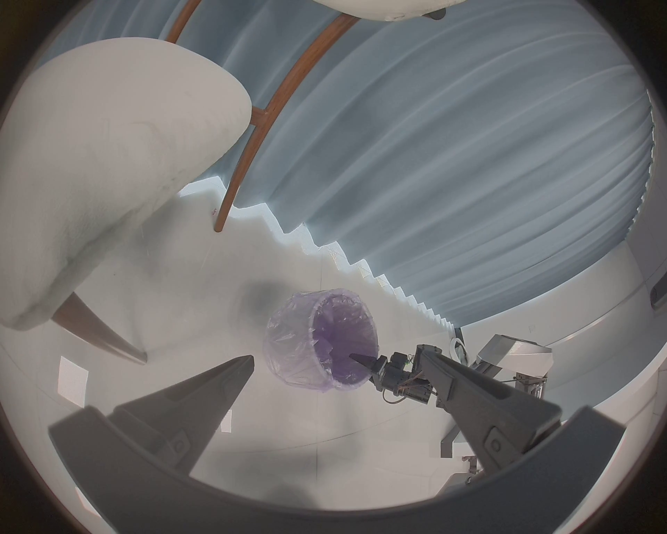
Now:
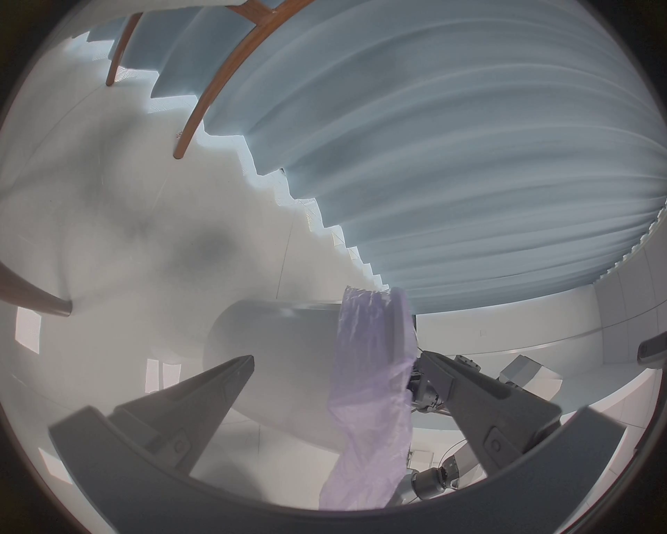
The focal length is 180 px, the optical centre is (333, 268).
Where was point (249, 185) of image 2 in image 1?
[278, 242]
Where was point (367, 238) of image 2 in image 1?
[391, 264]
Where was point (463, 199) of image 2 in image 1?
[467, 205]
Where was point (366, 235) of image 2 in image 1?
[389, 262]
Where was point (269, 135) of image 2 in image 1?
[287, 199]
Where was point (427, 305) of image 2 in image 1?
[470, 314]
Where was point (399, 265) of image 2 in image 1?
[429, 282]
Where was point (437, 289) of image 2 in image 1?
[474, 295]
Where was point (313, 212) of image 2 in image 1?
[338, 254]
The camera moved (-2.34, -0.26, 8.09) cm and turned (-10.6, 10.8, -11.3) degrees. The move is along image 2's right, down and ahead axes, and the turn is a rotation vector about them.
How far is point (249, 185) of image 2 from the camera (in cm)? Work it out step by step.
Match in image 1: (278, 242)
Lens distortion: too large to triangulate
Depth: about 51.5 cm
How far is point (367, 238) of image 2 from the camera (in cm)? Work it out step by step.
Match in image 1: (391, 264)
Lens distortion: small
Corrected for the turn = (391, 264) rotated by (10.6, -10.8, 11.3) degrees = (359, 239)
Disparity in x = 359 - 367 = -8 px, too small to triangulate
Depth: about 87.3 cm
